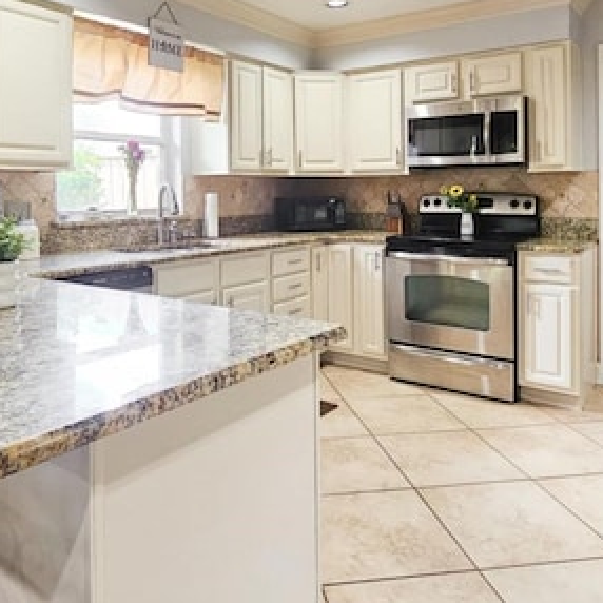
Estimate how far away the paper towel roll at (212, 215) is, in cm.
415.2
